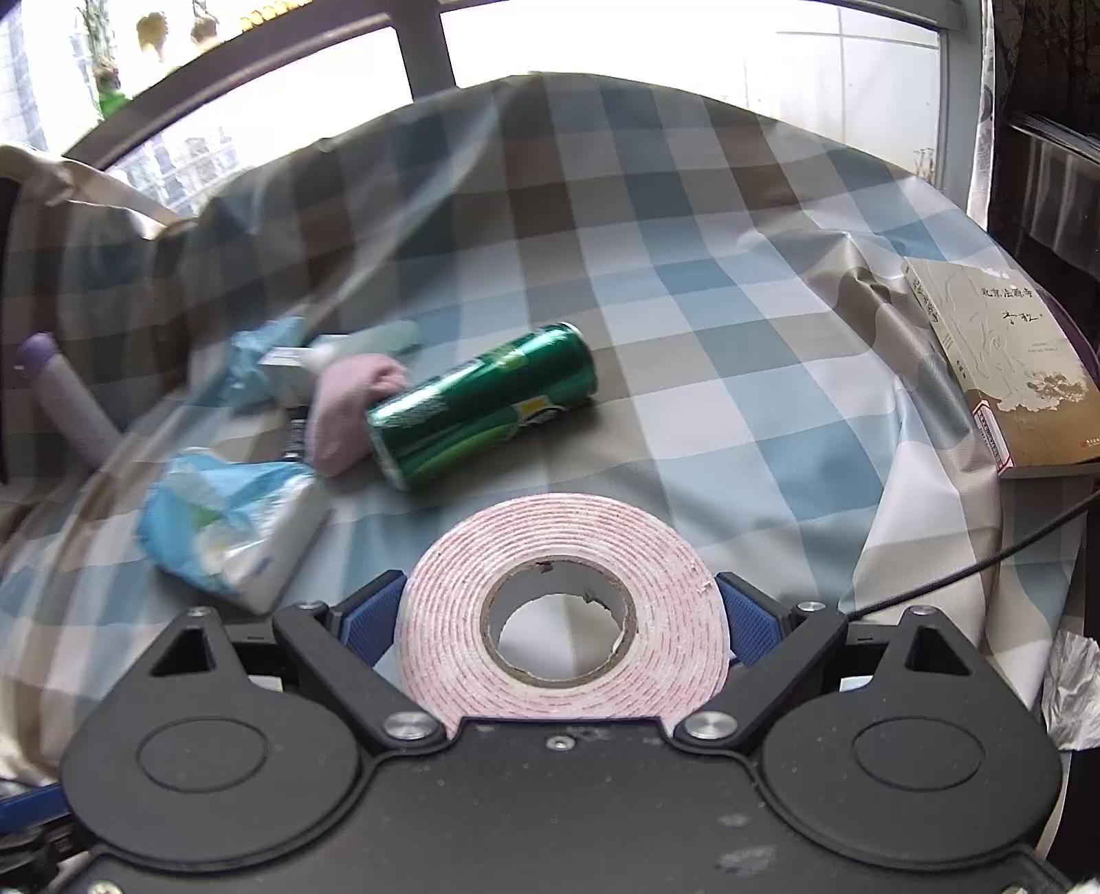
1. Let's figure out how wide the green can is.
2.0 inches or so.
2. I'm curious how long the green can is.
Maybe 5.5 inches.
3. Work out which of the foam tape roll and the green can is closer to the camera.
Pretty sure it's the foam tape roll.
4. Depth of the book from the viewer?
It's about 10.9 inches away.
